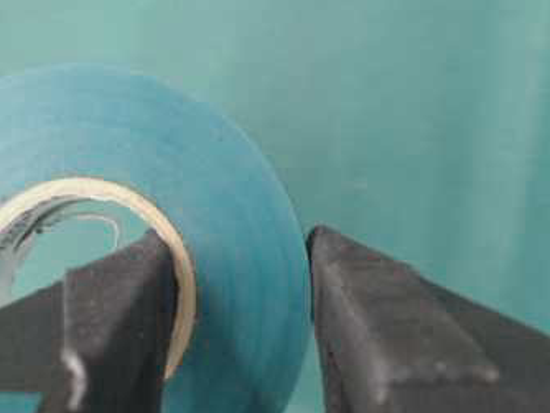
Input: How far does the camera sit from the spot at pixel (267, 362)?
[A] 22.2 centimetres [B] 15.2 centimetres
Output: B
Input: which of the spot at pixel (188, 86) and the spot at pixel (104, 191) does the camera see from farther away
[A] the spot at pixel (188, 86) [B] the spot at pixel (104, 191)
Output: A
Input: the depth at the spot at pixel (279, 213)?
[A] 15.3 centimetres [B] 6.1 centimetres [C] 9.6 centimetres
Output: A
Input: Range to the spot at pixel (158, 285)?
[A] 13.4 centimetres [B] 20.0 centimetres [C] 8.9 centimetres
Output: A
